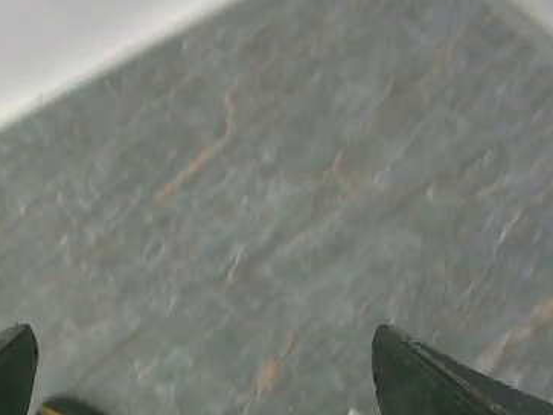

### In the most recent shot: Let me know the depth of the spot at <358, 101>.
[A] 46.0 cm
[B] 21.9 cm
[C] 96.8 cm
A

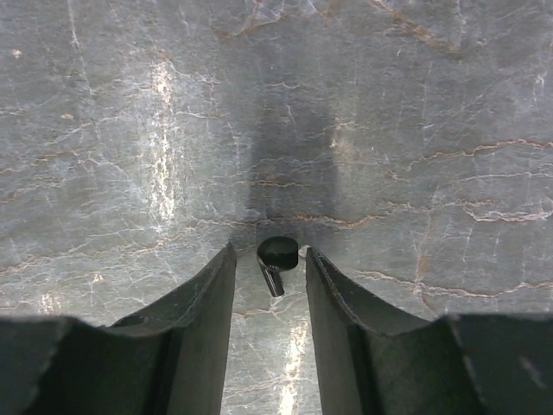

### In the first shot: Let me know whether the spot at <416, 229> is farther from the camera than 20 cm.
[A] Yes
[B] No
A

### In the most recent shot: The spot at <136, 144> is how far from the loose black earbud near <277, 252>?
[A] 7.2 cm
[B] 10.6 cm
A

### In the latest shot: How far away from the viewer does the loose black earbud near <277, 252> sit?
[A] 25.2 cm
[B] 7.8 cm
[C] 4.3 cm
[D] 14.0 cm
D

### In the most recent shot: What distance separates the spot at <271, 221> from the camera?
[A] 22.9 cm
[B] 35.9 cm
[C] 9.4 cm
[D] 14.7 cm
D

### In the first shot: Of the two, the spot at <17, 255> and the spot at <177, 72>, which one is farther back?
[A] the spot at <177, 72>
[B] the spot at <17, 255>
A

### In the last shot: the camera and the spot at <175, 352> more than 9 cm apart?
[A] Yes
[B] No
B

